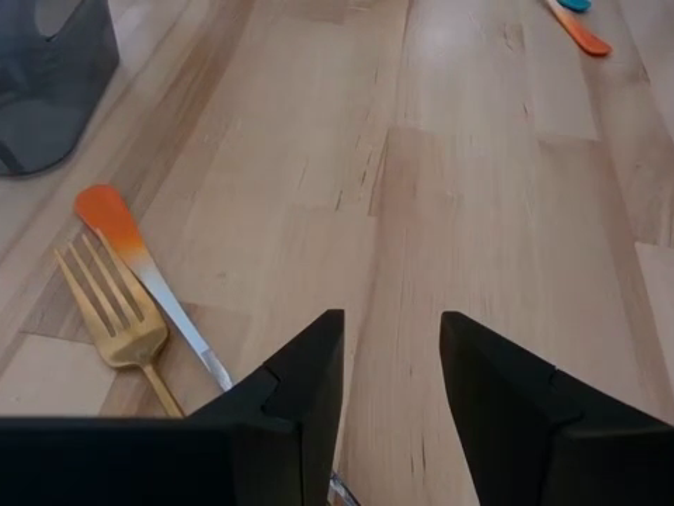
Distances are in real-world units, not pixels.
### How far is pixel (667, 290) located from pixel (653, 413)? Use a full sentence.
The straight-line distance between pixel (667, 290) and pixel (653, 413) is 2.7 inches.

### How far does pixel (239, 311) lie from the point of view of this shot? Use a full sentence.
The distance between the lens and pixel (239, 311) is 7.9 inches.

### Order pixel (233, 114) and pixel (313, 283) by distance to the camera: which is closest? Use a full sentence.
Between pixel (233, 114) and pixel (313, 283), the one that comes first in depth is pixel (313, 283).

